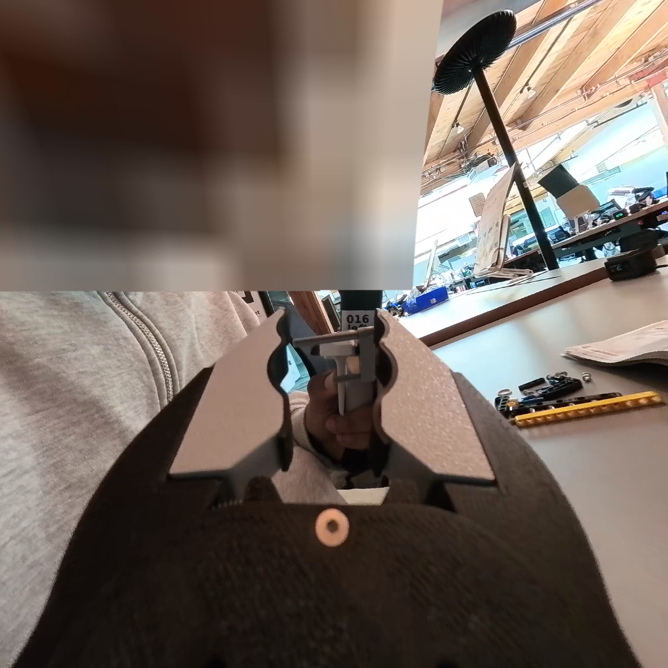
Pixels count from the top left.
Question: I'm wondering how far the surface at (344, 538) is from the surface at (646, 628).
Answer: 15.6 cm

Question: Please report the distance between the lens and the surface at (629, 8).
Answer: 354.2 cm

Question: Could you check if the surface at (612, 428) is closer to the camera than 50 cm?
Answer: yes

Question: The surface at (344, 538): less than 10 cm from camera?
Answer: yes

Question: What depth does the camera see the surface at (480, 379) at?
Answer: 42.0 cm

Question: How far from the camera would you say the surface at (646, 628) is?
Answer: 11.0 cm

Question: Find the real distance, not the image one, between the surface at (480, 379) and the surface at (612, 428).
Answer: 20.1 cm

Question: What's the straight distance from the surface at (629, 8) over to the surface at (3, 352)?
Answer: 661.3 cm

